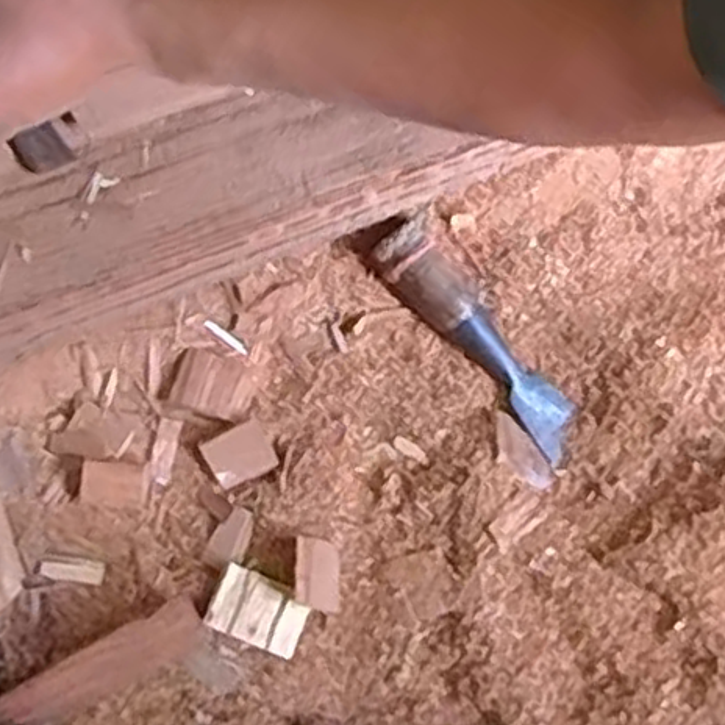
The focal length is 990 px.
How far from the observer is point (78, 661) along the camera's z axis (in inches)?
25.52

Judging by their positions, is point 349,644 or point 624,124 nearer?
point 624,124

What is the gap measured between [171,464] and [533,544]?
26.1 centimetres

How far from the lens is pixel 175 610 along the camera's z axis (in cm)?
65.4

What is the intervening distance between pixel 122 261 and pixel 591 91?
0.357 m

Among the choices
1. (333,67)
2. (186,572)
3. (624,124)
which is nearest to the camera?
(624,124)

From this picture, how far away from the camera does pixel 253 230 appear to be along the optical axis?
0.629m

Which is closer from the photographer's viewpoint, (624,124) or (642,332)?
(624,124)

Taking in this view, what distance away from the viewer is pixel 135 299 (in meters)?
0.627

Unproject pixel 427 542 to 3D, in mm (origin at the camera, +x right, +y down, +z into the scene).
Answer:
(44, 124, 702)

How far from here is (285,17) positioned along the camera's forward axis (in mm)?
404

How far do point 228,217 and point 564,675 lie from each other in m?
0.379

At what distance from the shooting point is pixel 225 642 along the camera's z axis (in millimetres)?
668

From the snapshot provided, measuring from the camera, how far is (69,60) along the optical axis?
43.7cm

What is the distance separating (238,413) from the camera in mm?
717

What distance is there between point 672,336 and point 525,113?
0.408 m

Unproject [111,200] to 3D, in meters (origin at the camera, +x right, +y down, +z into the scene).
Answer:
(-0.161, -0.103, 0.622)

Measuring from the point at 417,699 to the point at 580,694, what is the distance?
108 mm

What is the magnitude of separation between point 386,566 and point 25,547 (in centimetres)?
24.9

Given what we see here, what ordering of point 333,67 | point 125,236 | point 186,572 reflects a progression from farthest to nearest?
point 186,572 > point 125,236 > point 333,67

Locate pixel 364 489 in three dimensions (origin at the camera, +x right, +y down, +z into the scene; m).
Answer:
(0.001, 0.089, 0.711)

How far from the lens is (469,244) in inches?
29.70

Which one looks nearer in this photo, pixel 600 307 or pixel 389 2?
pixel 389 2
